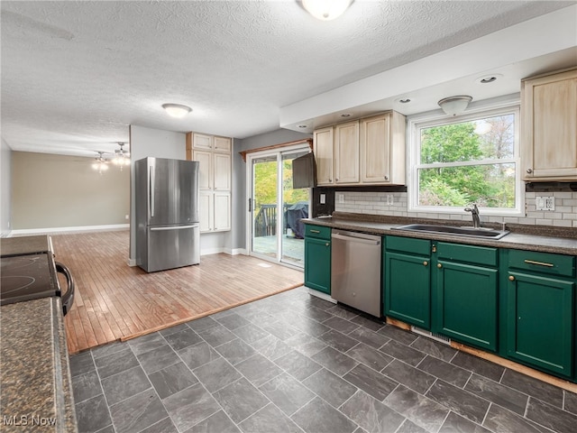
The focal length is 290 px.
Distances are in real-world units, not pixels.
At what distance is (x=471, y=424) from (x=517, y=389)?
557 millimetres

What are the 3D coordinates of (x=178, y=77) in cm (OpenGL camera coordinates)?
(-111, 140, -292)

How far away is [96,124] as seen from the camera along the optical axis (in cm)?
484

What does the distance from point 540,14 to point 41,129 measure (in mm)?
7021

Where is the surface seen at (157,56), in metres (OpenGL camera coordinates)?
(-1.13, 1.38, -2.50)

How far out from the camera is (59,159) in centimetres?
873

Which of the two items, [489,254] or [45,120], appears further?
[45,120]

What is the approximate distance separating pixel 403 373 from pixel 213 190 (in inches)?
178

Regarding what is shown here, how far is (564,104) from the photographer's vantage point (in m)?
2.07

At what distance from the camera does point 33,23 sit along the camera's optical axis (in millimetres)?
2021

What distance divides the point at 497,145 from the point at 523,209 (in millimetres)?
666

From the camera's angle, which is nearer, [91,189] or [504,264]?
[504,264]

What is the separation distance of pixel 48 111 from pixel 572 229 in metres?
6.13

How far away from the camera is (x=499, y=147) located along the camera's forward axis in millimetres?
2770

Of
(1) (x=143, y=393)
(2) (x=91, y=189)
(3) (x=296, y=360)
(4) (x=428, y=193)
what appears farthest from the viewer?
(2) (x=91, y=189)

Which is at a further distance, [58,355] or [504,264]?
[504,264]

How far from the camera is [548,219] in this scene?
240 cm

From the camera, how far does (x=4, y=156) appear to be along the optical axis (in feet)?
21.0

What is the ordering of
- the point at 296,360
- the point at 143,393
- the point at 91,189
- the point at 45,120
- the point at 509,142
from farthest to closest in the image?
the point at 91,189
the point at 45,120
the point at 509,142
the point at 296,360
the point at 143,393

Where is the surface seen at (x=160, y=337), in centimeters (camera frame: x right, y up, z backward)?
(-114, -107, -257)

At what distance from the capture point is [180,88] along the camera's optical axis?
3232mm

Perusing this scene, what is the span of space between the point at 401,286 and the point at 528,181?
131 centimetres

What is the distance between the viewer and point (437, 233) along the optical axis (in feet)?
8.14
